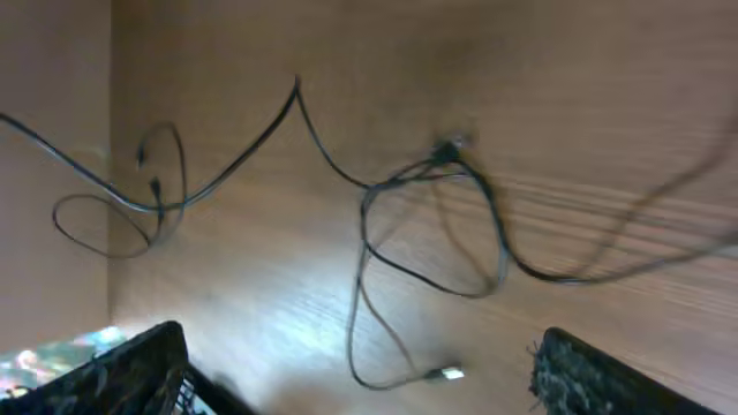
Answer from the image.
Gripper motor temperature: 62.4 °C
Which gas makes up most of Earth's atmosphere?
Nitrogen
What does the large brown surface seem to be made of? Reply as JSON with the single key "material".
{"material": "wood"}
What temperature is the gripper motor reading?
62.4 °C
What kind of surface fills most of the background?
It is a brown surface that looks like wood, with a faint grain.
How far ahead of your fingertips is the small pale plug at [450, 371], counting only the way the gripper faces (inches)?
6.0
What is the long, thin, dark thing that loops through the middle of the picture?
It is a black cable.
